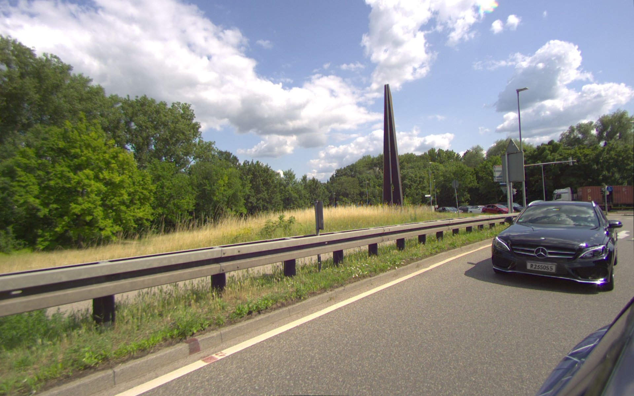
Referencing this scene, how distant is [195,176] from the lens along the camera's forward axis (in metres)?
59.6

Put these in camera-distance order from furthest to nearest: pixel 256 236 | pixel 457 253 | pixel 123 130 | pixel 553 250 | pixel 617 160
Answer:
1. pixel 123 130
2. pixel 617 160
3. pixel 256 236
4. pixel 457 253
5. pixel 553 250

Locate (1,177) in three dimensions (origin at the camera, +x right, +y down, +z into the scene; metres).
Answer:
(-33.45, -1.76, 35.21)

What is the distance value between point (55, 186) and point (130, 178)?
7.31m

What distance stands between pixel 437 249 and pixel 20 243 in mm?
42743

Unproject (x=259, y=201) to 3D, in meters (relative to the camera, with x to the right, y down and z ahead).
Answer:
(-11.39, 1.47, 69.63)

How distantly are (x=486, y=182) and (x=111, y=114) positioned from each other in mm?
74247

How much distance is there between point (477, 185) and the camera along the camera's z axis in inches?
2834

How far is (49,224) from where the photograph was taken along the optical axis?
40667mm

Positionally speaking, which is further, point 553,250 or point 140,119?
point 140,119

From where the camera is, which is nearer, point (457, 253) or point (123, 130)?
point (457, 253)

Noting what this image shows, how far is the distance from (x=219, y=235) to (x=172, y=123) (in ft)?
214

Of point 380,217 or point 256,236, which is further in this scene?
point 380,217

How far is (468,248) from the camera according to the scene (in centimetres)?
960

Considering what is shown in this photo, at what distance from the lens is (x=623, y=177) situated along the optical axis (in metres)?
54.7

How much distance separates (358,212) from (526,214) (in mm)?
11163

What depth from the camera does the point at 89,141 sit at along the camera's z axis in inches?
1433

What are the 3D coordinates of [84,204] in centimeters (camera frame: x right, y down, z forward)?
(-2362, 106, 3387)

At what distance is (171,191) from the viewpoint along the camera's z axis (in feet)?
161

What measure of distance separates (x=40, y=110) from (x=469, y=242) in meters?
68.1

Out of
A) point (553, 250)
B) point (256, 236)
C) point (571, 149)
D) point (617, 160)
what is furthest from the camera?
point (571, 149)

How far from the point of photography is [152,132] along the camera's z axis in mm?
67077

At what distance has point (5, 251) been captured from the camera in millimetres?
33128
